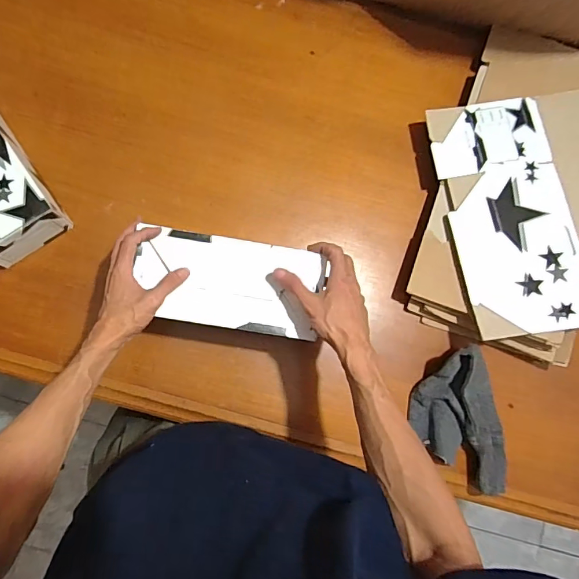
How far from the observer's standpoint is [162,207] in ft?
2.23

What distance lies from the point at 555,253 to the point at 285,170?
1.397 feet

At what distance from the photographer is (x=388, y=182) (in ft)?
2.42

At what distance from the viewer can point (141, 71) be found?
2.245ft

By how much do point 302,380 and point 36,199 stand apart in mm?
505

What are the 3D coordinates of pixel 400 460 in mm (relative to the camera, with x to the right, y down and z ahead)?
(110, 175, 449)

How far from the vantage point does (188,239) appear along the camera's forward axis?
57.5 centimetres

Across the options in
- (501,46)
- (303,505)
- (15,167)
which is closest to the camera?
(303,505)

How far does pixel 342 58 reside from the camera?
0.75 m

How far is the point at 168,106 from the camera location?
26.98 inches

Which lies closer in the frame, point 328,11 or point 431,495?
point 431,495

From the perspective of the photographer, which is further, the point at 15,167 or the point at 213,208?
the point at 213,208

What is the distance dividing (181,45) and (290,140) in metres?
0.23

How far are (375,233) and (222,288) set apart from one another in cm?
28.2

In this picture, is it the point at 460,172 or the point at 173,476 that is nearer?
the point at 173,476

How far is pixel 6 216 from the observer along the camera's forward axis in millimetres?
555

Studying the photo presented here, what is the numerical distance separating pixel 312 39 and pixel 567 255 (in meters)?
0.53

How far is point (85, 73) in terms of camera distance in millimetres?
674

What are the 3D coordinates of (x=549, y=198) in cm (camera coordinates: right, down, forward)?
(38.9, -13.8, 70.4)

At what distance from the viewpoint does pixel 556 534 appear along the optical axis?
140.1 centimetres

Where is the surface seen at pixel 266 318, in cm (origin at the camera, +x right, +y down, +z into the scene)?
(-3.4, 4.0, 58.6)

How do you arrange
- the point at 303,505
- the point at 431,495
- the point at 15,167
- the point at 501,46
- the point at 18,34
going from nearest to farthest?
1. the point at 303,505
2. the point at 431,495
3. the point at 15,167
4. the point at 18,34
5. the point at 501,46

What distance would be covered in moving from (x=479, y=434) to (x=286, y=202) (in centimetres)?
45.8
